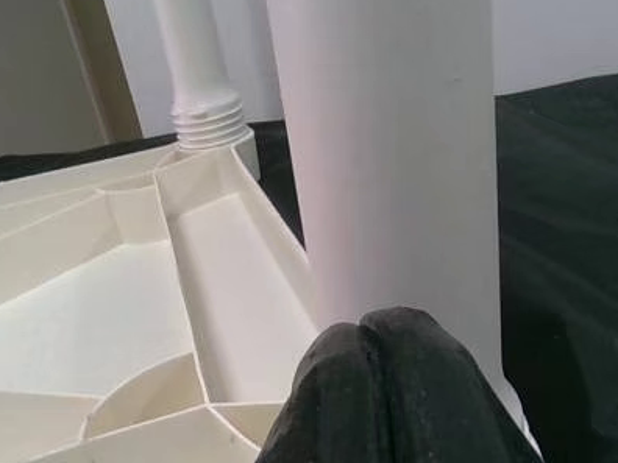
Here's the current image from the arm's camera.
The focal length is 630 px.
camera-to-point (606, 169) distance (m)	0.380
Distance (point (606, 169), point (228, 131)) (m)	0.234
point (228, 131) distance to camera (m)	0.410
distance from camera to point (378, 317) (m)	0.088
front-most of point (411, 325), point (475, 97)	point (411, 325)
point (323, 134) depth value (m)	0.118
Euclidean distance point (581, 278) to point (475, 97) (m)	0.177
